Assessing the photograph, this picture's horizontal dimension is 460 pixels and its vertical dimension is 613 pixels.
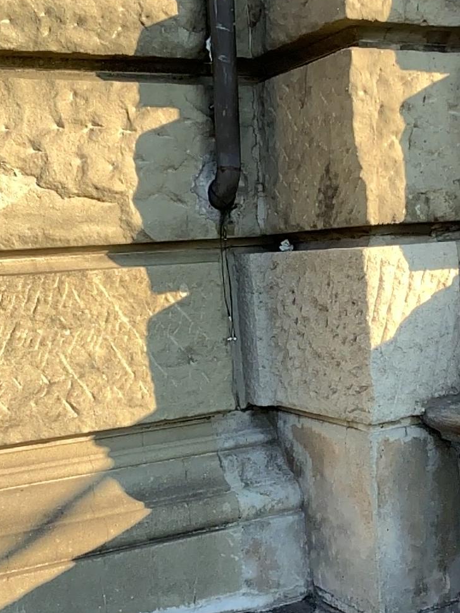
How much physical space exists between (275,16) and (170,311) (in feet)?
2.90

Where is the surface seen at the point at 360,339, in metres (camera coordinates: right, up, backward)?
(0.34, -0.09, -2.58)

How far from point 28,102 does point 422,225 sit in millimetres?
1069

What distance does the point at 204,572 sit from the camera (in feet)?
9.15

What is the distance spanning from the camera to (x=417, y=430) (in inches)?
101

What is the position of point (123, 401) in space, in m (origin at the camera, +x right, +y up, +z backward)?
(-0.29, -0.26, -2.81)

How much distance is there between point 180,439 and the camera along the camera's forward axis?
2.91 m

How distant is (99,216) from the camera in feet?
9.06

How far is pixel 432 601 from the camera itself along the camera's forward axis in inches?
105

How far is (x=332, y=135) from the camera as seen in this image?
8.55 ft

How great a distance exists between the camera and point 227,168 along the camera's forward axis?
291cm

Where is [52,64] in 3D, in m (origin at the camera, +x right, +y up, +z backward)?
(-0.46, 0.63, -2.69)

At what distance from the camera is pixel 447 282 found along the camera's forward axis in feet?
8.47

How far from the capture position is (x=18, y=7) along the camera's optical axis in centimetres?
265
